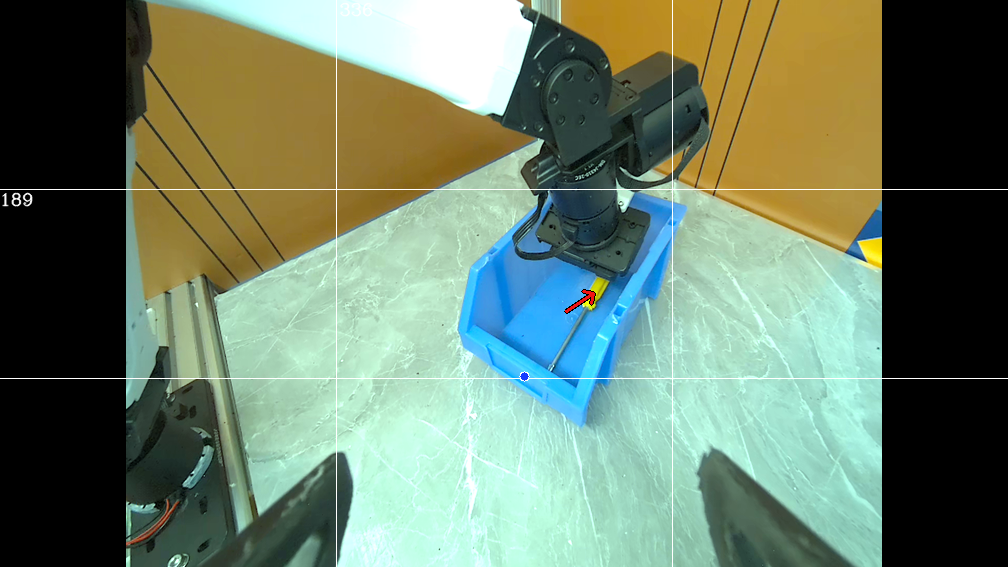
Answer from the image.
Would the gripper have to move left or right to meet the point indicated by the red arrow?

right

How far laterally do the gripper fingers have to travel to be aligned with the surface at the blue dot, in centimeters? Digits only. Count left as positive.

-0.2

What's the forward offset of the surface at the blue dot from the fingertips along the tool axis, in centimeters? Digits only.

20.5

